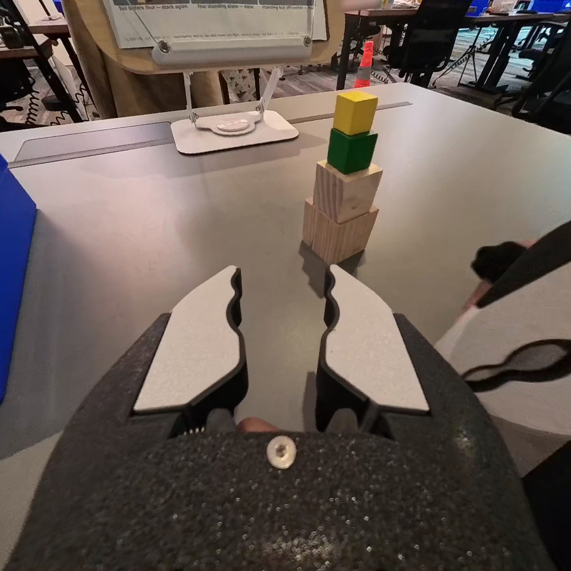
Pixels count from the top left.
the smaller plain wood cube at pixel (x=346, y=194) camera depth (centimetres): 19
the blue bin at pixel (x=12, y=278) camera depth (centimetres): 21
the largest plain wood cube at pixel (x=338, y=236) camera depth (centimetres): 22
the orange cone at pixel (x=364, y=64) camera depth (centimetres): 147
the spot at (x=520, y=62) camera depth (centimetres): 388
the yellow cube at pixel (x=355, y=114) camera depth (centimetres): 16
